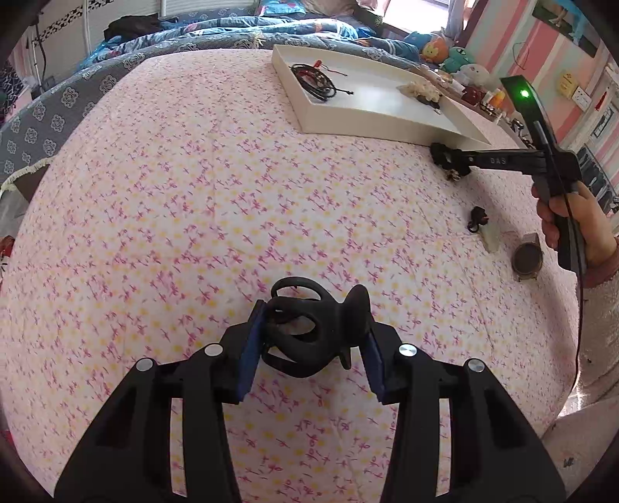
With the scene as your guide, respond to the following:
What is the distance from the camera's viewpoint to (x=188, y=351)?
0.110 metres

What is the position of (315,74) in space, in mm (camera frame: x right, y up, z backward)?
(8, 238, -269)

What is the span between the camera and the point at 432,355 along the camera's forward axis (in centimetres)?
13.7

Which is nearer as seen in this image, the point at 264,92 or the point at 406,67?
the point at 264,92

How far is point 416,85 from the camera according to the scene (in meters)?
0.343

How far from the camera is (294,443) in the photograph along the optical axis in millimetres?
97

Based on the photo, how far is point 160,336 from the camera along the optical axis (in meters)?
0.109

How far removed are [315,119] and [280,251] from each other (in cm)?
13.7

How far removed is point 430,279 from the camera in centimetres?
16.7

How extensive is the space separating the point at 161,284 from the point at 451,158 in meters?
0.319

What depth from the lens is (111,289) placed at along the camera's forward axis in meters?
0.112

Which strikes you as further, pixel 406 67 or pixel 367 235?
pixel 406 67

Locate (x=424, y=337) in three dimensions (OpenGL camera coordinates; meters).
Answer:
(0.079, -0.062, -0.143)

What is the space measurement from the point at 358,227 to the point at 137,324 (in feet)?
0.537

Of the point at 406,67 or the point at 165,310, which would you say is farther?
the point at 406,67

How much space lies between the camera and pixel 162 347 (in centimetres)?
10.6

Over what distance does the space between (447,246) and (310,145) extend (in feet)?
0.511

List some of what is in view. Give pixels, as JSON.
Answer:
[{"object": "watch", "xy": [526, 257]}, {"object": "black hair clip", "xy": [310, 329]}]
